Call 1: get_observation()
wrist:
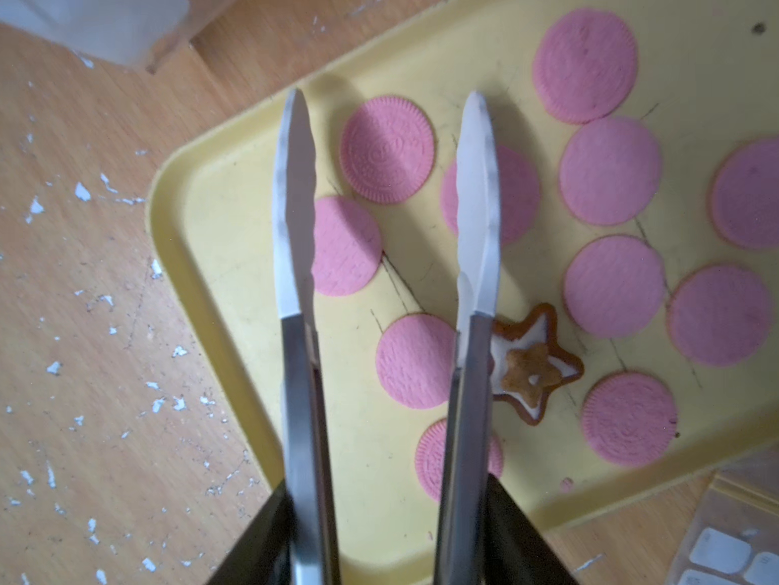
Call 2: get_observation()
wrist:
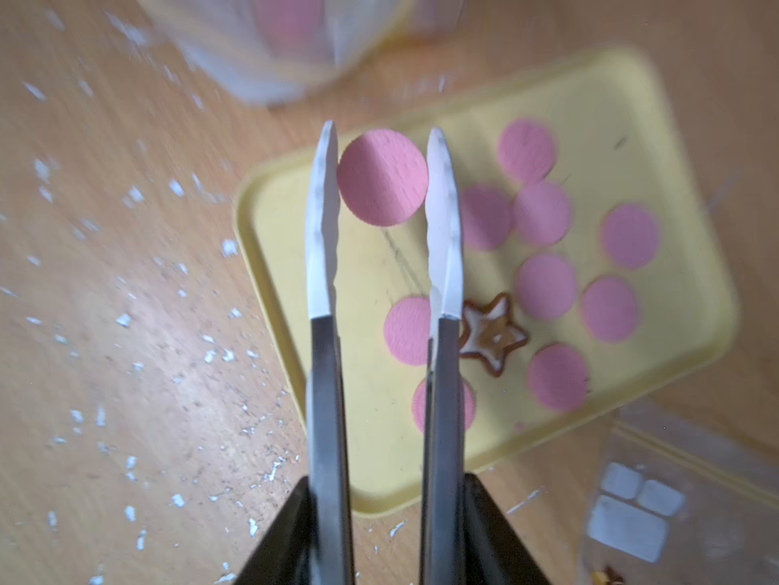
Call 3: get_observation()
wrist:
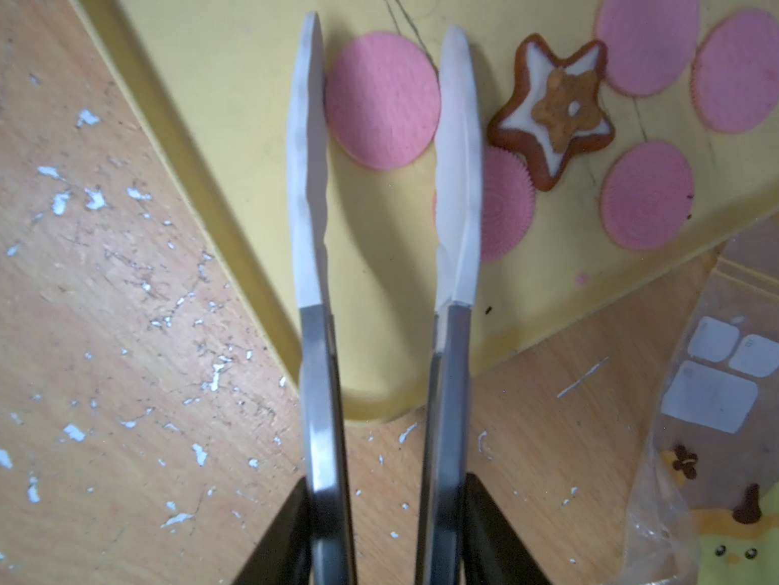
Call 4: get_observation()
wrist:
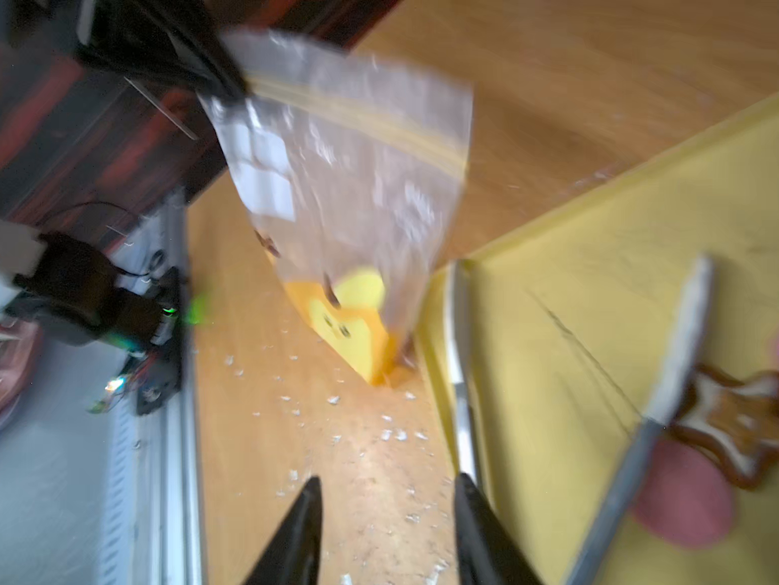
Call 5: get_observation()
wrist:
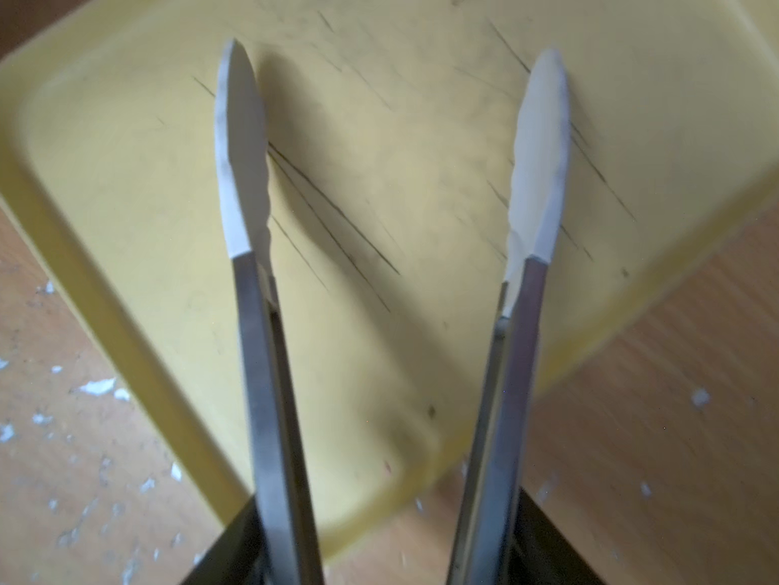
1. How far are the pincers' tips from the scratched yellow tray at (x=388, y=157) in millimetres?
118 millimeters.
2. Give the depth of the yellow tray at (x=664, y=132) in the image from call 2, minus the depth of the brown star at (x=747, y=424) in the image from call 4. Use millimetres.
101 millimeters.
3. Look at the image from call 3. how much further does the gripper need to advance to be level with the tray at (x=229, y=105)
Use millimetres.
75 millimeters.
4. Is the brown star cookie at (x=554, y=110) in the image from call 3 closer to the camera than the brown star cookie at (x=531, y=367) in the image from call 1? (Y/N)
Y.
